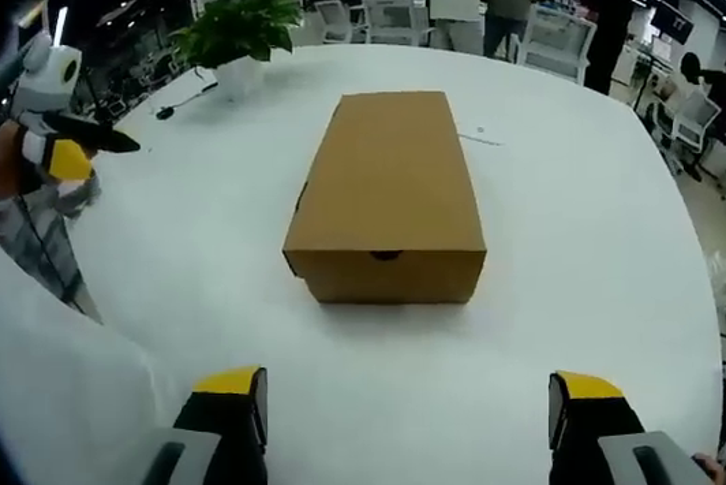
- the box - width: 153 millimeters
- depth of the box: 219 millimeters
